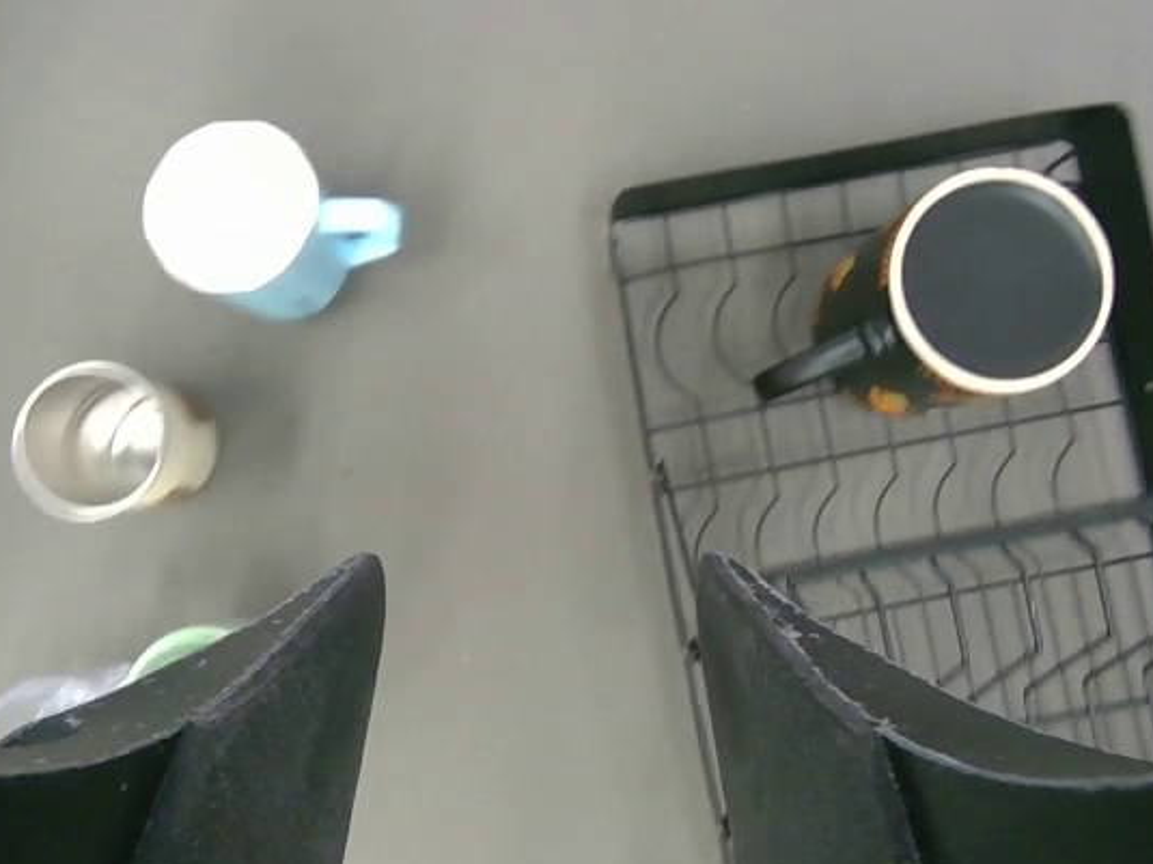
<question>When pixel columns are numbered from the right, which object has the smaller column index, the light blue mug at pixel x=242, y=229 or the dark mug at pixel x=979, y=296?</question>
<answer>the dark mug</answer>
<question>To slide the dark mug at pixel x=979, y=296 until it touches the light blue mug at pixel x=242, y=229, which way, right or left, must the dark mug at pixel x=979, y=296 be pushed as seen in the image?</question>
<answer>left</answer>
